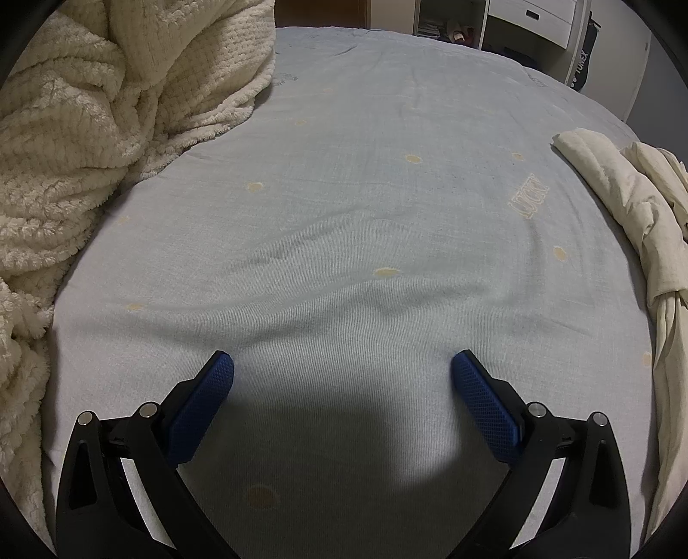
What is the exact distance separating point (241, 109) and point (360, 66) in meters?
0.224

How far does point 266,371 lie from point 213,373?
0.073ft

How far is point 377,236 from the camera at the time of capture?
13.2cm

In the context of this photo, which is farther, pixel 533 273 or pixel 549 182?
pixel 549 182

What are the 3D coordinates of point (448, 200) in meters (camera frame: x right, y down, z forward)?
(0.064, -0.051, 0.147)

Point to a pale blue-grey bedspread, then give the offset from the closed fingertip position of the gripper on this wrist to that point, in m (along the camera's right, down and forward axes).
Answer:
(344,193), offset (0.000, -0.088, 0.020)

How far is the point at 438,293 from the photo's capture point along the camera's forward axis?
0.373 ft

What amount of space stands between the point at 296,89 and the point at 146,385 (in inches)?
13.46

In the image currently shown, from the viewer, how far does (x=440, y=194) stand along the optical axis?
0.493 ft

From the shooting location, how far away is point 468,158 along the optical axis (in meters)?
0.172

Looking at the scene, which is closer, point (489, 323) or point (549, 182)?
point (489, 323)

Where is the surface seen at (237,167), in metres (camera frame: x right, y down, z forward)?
(-0.079, -0.085, 0.171)

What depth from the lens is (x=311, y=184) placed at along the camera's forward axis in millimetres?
156

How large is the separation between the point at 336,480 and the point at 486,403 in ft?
0.200

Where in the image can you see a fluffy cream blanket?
[86,142]

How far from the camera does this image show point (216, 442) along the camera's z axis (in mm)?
85

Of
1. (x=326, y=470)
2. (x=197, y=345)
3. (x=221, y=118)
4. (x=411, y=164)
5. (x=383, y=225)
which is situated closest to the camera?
(x=326, y=470)

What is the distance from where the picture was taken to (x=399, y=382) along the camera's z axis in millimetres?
97

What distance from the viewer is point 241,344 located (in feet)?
0.344
